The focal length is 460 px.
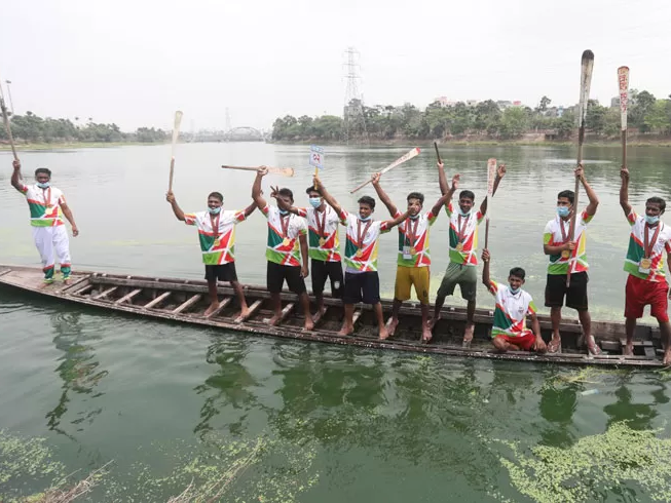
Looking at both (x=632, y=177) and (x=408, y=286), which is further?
(x=632, y=177)

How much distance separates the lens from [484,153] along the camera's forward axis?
183 ft

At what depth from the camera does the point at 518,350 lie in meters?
6.29

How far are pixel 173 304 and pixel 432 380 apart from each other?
16.9ft

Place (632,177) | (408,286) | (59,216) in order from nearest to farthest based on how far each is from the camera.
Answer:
(408,286) < (59,216) < (632,177)

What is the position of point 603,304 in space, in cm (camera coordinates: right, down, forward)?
(548, 108, 936)

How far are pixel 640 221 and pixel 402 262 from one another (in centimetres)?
309

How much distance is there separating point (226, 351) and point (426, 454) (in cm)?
357

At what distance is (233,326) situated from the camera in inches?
288

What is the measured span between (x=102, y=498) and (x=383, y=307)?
4.62 m

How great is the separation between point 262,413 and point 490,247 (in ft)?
33.2

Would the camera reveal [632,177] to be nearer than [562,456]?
No

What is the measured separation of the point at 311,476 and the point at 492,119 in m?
80.9

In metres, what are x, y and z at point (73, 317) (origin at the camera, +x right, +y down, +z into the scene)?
(-4.79, 1.21, 8.47)

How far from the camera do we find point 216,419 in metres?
5.45

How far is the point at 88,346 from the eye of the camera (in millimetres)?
7356

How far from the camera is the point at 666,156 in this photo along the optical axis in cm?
4210

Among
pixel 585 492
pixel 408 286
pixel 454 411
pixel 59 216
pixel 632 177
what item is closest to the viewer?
pixel 585 492

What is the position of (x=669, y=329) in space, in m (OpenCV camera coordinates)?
(4.37, 1.02, 5.99)

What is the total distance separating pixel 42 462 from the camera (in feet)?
15.6

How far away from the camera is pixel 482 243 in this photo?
14.8 metres

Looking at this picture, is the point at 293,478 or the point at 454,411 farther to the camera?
the point at 454,411

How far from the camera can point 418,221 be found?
21.3 ft
